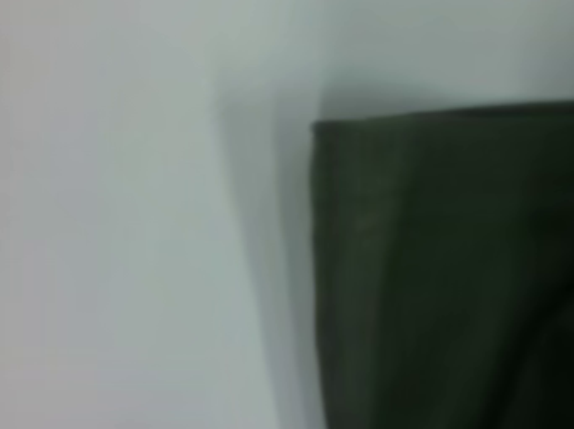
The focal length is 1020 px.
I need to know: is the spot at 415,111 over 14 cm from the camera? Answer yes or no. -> Yes
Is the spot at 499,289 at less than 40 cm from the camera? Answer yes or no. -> Yes
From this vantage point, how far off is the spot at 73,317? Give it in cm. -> 17 cm
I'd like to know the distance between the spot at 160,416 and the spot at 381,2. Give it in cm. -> 9 cm
